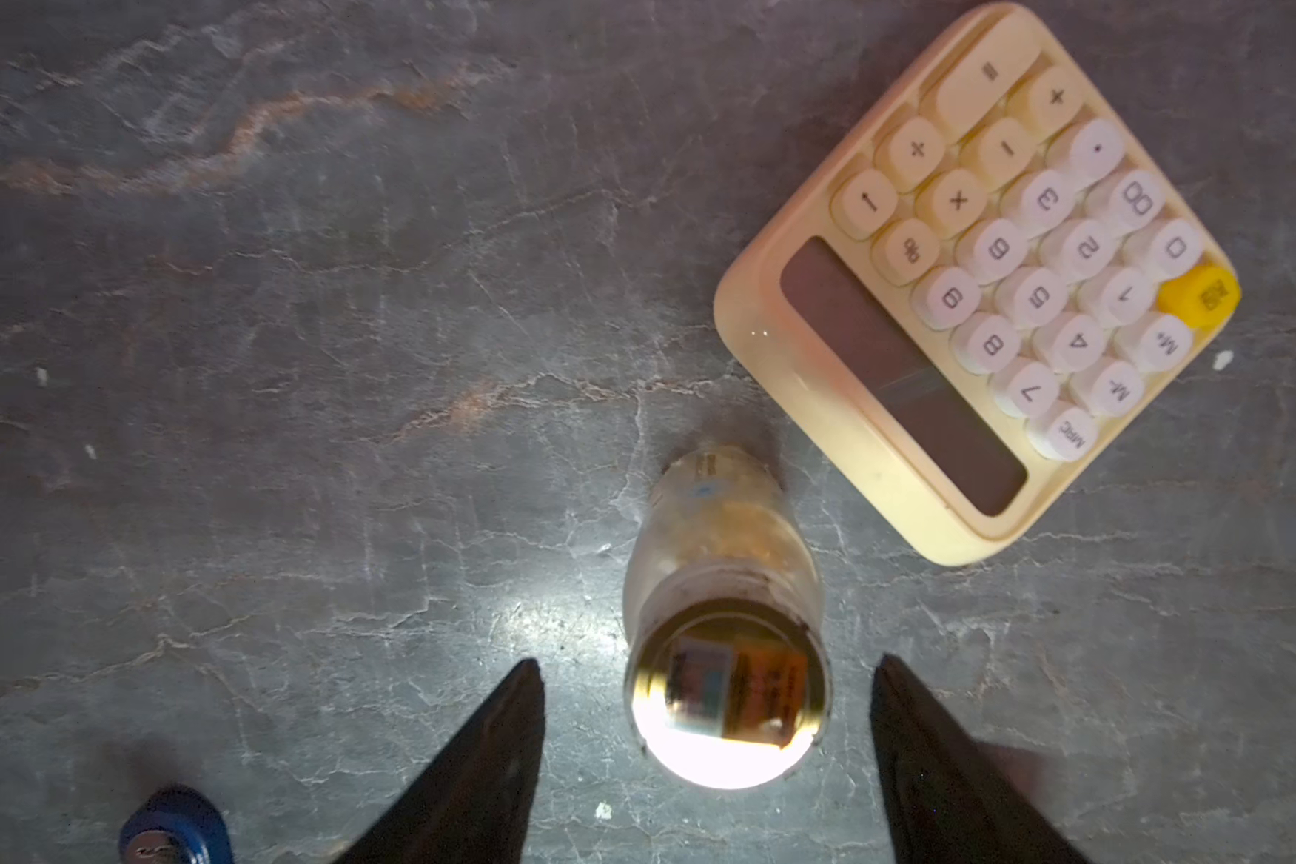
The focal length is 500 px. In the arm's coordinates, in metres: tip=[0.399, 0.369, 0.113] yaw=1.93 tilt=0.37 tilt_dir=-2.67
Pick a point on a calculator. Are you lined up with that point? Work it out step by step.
Calculator: at (984, 285)
Where the gripper would land: (697, 692)
Gap right in the image ≈ 0.085 m
Gap up in the image ≈ 0.079 m
Image right, in the arm's axes = (cos(yaw), sin(yaw)) = (cos(1.93), sin(1.93)) = (-0.352, 0.936)
Image up, in the arm's axes = (-sin(yaw), cos(yaw)) = (-0.936, -0.352)
Move = gap right × image right + gap up × image up = 0.085 × (-0.352, 0.936) + 0.079 × (-0.936, -0.352) = (-0.104, 0.052) m
Target = tip + move = (0.399, 0.369) + (-0.104, 0.052) = (0.295, 0.421) m
Length of the move = √((-0.104)² + 0.052²) = 0.116 m
Lined up (within 0.02 m)? 0.116 ≥ 0.02, so no
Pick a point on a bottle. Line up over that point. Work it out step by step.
Bottle: at (722, 594)
Where the gripper would land: (697, 692)
Gap right in the image ≈ 0.004 m
Gap up in the image ≈ 0.018 m
Image right, in the arm's axes = (cos(yaw), sin(yaw)) = (cos(1.93), sin(1.93)) = (-0.352, 0.936)
Image up, in the arm's axes = (-sin(yaw), cos(yaw)) = (-0.936, -0.352)
Move = gap right × image right + gap up × image up = 0.004 × (-0.352, 0.936) + 0.018 × (-0.936, -0.352) = (-0.018, -0.003) m
Target = tip + move = (0.399, 0.369) + (-0.018, -0.003) = (0.381, 0.366) m
Length of the move = √((-0.018)² + (-0.003)²) = 0.018 m
Lined up to begin with (within 0.02 m)? 0.018 < 0.02, so yes
